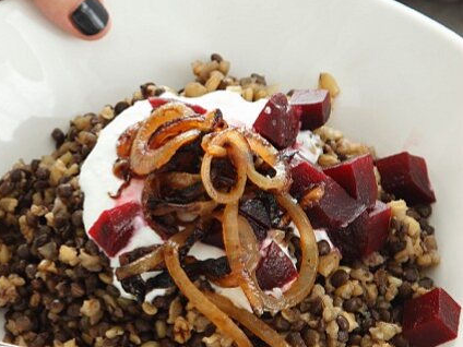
How far away does the white yoghurt dollop sit from the point where this was shot?
(A) 0.55 meters (B) 0.34 meters
=> A
How far away does pixel (66, 179) sit from the point where this was shot?
(A) 0.07 meters (B) 0.14 meters (C) 0.28 meters (D) 0.57 meters
=> D
How far away does pixel (165, 323) sit from the point where this was shot?
(A) 0.54 meters (B) 0.33 meters (C) 0.21 meters
=> A
How far away does pixel (119, 7) sit from the point where this was shot?
(A) 0.87 meters (B) 0.61 meters
=> B
How far away does pixel (279, 204) sit from the point where this was shot?
(A) 0.23 meters (B) 0.53 meters (C) 0.35 meters
=> B
What is the distance between pixel (119, 7) and the white yoghurt dollop located at (110, 186), measured point to point?
(A) 0.18 meters (B) 0.09 meters
=> B
How far would I have to move to get from pixel (279, 204) to pixel (66, 179) in a straight line?
(A) 0.15 meters (B) 0.08 meters
=> B
